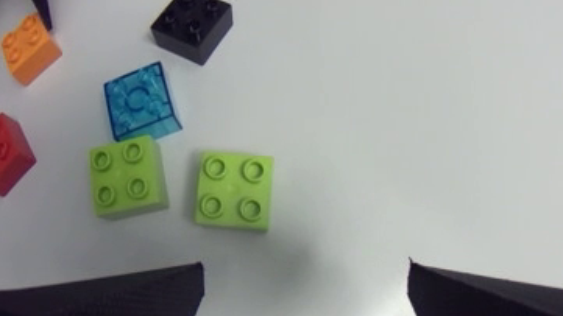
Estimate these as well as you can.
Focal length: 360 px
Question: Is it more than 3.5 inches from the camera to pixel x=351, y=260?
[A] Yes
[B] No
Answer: A

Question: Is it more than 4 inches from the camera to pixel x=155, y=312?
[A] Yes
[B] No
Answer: B

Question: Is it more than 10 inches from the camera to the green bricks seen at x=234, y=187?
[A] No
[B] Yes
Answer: A

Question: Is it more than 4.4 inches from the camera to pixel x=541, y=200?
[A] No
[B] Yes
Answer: B

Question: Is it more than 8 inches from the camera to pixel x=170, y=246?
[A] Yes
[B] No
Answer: B

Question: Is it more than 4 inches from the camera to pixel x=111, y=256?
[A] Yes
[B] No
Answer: A

